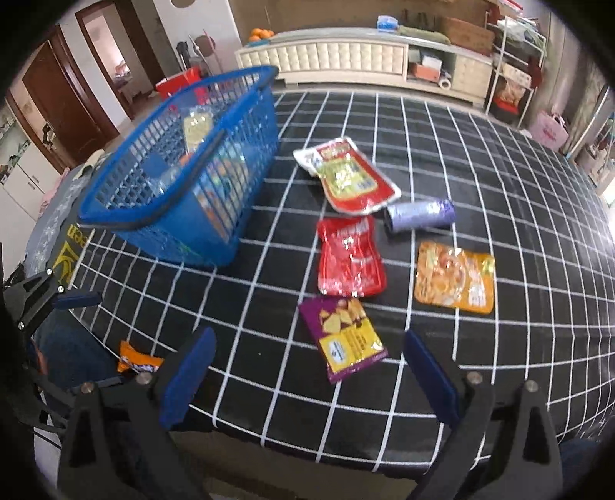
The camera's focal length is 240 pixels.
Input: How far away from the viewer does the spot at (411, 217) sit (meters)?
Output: 0.218 meters
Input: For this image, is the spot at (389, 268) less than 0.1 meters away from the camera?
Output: no
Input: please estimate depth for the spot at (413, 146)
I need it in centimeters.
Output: 29.2 centimeters
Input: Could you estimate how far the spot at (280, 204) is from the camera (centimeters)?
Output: 27.1 centimeters
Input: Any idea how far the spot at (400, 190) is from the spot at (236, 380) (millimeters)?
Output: 270 millimeters
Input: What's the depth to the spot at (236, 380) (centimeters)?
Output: 18.8 centimeters
